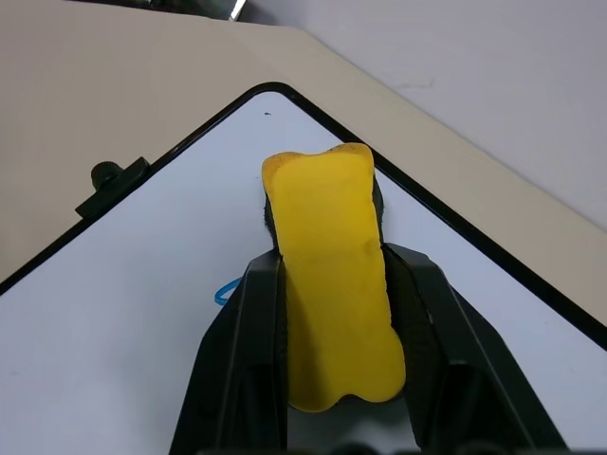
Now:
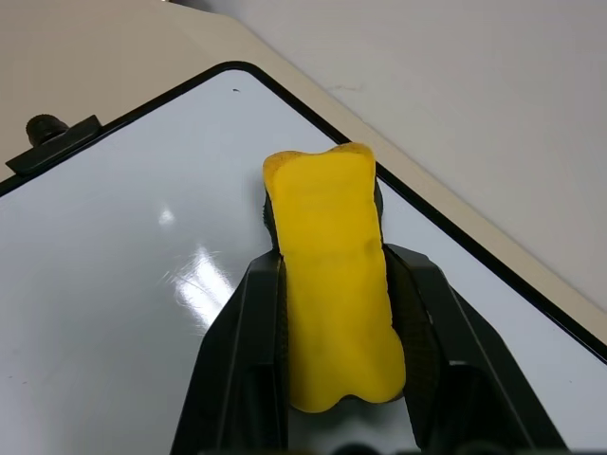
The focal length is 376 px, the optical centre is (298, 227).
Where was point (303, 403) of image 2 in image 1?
on the gripper
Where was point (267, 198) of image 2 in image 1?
on the gripper
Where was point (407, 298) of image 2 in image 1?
on the gripper
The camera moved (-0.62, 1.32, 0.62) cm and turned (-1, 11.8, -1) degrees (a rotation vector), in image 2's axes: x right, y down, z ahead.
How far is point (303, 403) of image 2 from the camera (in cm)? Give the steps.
Match in image 1: it moves with the camera, so can't triangulate
Estimated depth ≈ 8.2 cm
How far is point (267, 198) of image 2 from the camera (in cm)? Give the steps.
Match in image 1: it moves with the camera, so can't triangulate
Estimated depth ≈ 10.2 cm
